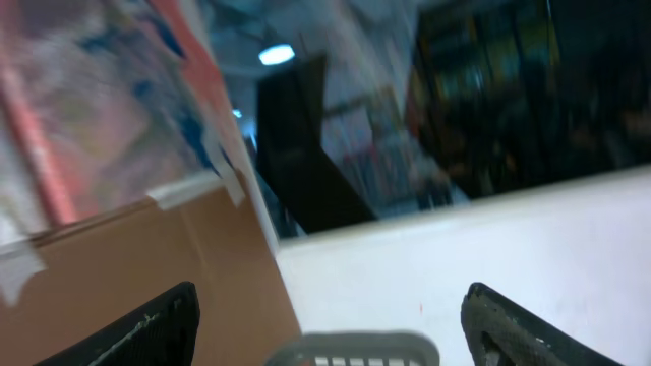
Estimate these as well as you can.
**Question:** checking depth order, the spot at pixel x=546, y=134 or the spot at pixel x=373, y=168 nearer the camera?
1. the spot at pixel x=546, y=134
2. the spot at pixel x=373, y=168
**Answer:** 1

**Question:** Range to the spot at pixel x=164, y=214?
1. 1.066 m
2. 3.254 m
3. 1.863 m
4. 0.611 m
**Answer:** 4

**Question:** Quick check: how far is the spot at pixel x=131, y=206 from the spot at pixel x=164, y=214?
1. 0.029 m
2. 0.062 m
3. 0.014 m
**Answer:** 2

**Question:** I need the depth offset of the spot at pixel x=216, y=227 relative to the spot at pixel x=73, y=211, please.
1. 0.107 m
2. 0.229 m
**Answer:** 2

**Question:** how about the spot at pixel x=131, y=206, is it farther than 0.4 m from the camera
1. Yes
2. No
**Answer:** 1

